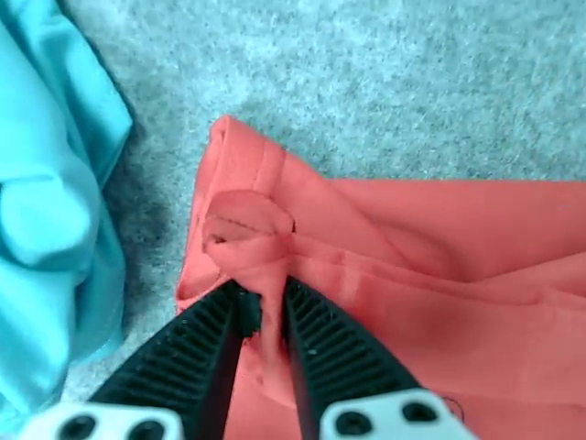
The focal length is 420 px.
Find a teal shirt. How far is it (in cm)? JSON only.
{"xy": [51, 135], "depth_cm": 9.4}
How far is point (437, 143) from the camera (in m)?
0.127
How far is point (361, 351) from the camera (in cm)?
9.3
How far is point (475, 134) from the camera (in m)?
0.126
